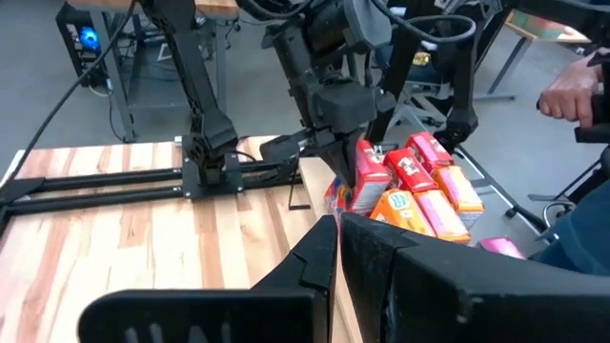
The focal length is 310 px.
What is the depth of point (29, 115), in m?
2.039
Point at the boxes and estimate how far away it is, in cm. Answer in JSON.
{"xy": [410, 181], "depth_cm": 39.5}
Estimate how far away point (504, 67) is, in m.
3.195
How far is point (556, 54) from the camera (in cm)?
422.4
